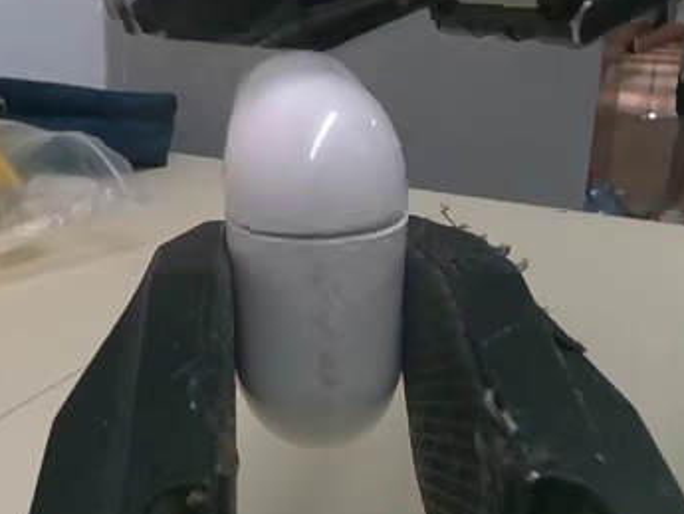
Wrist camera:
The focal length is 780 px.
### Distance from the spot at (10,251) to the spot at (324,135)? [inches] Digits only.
17

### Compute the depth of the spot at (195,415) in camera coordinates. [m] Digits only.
0.06

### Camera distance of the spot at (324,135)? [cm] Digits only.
8

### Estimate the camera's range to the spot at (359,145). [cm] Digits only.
8

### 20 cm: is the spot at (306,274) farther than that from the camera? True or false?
false

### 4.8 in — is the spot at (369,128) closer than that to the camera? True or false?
true

